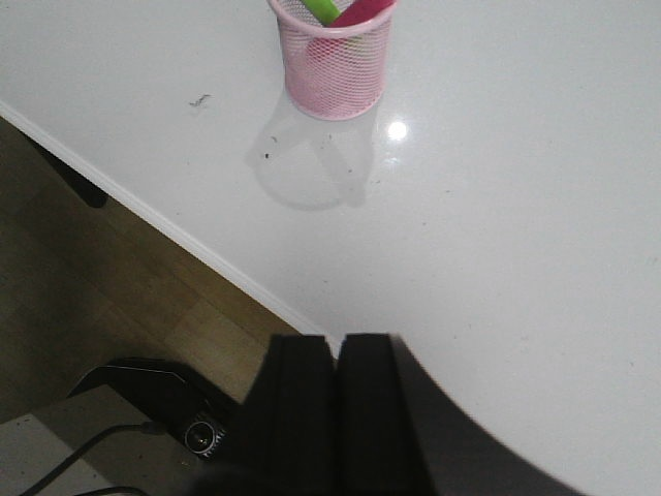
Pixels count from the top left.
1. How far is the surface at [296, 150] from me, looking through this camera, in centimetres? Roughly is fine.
Roughly 39 cm from the viewpoint.
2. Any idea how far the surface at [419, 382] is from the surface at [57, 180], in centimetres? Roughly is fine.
It's about 143 cm.
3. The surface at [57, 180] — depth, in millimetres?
Somewhere near 1318 mm.
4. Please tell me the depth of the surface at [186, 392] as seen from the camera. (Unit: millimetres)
Somewhere near 1009 mm.
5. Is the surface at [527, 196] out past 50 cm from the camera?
nope
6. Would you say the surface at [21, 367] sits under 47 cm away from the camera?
nope
